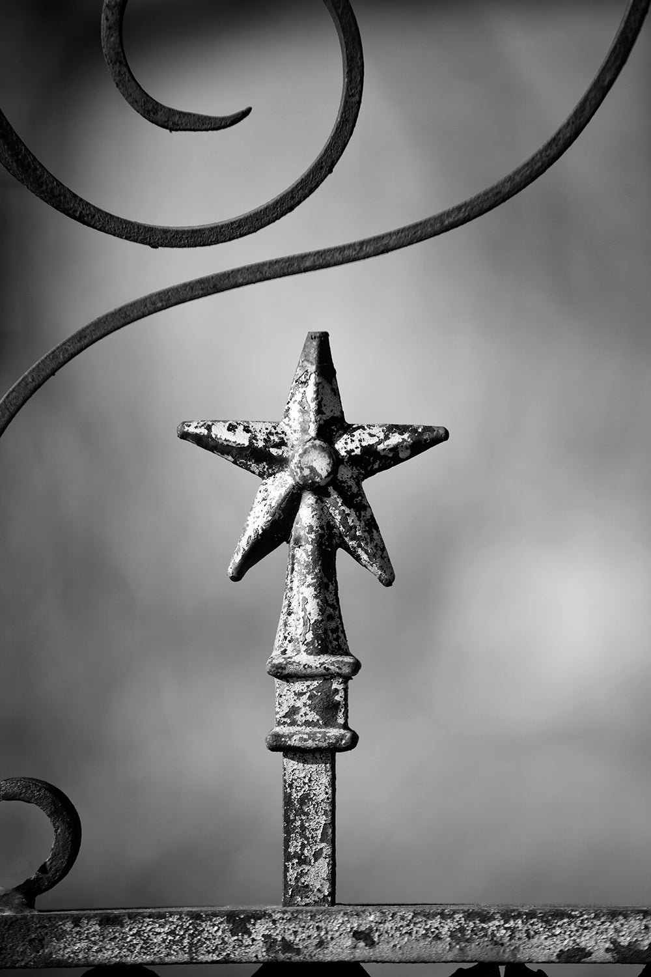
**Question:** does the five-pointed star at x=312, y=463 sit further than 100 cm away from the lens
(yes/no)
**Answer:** no

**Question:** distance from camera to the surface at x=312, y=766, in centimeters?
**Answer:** About 50.5 cm from the camera.

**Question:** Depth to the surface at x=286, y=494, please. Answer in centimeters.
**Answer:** Roughly 51.9 cm.

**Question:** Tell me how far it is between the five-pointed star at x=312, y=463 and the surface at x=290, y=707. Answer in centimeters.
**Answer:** About 7.5 cm, straight-line.

